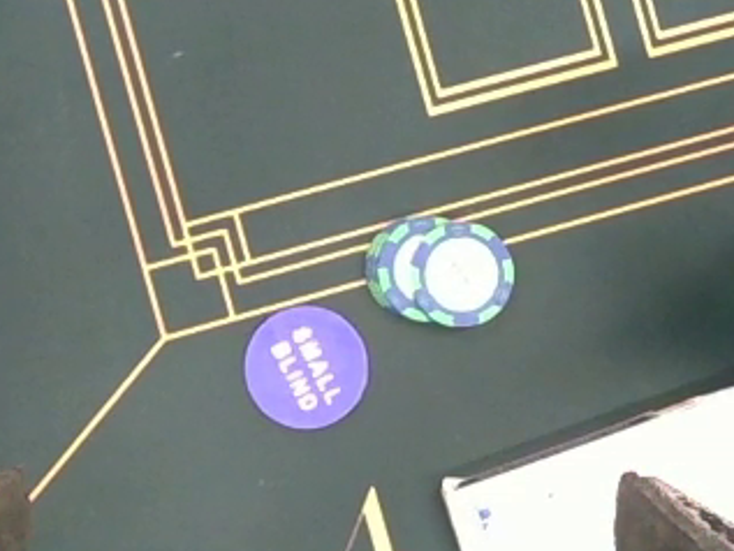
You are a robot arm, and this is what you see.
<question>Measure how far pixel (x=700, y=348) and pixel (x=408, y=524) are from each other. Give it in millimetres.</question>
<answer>roughly 136 mm</answer>
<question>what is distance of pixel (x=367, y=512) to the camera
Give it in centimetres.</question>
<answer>It's about 38.5 cm away.</answer>
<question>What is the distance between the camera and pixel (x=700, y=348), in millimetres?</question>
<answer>Close to 396 mm.</answer>
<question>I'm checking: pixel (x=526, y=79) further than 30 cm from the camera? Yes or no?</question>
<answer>Yes.</answer>
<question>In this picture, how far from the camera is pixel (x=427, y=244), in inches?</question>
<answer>I'd say 14.8 in.</answer>
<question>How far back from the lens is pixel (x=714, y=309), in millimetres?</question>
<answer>397 mm or so.</answer>
